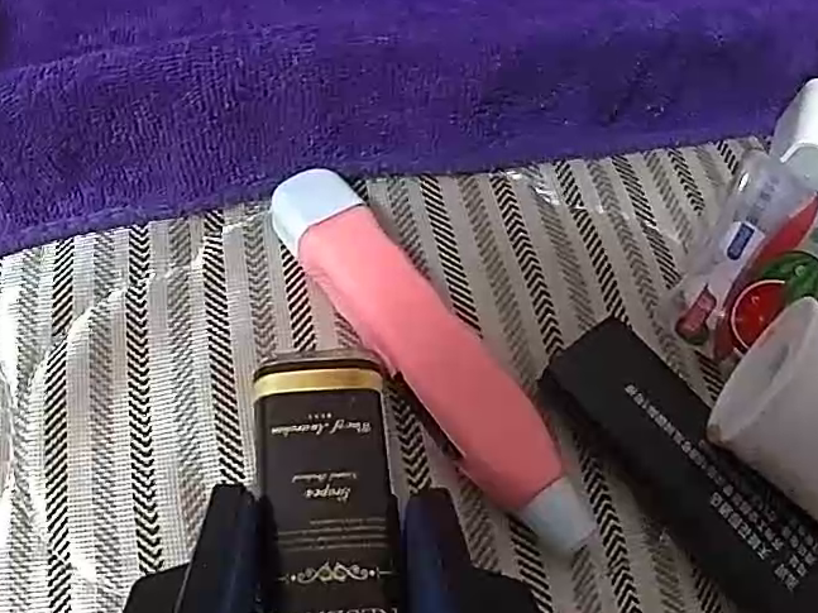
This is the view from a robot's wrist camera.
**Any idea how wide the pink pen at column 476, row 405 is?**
1.5 cm

